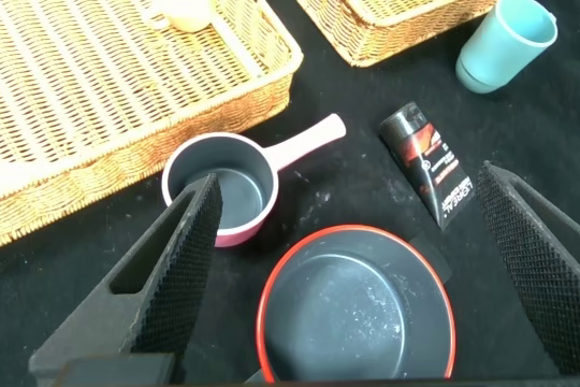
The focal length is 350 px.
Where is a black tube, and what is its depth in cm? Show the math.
Location: (426, 159)
Opposite edges: (395, 112), (459, 209)
Span in the image = sqrt((459 - 395)^2 + (209 - 112)^2) = 116 px
Actual span ≈ 12.7 cm
Depth = focal length * actual span / span in the image = 350 * 12.7 / 116 = 38.3 cm
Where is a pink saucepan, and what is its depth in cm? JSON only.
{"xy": [221, 154], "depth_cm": 30.7}
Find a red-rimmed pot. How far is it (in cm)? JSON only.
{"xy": [354, 320], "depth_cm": 30.6}
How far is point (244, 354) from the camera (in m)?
0.274
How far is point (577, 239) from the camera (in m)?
0.091
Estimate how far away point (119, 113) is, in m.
0.321
